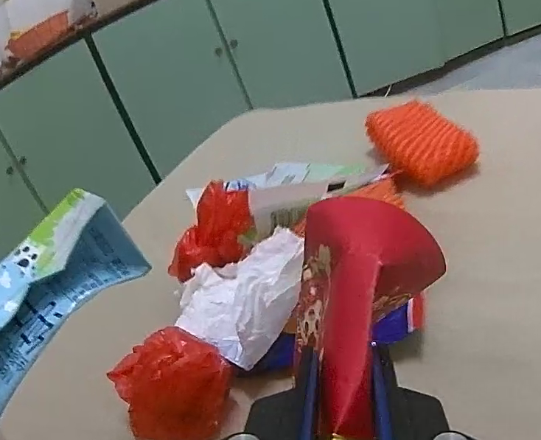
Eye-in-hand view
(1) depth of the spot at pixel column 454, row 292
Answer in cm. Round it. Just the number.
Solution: 27
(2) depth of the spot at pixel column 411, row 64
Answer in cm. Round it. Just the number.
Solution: 185
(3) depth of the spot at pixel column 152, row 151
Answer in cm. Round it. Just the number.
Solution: 166
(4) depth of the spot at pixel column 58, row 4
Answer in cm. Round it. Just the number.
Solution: 173
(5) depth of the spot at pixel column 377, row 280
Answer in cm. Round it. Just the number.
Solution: 13
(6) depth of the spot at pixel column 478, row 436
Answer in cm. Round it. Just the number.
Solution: 18
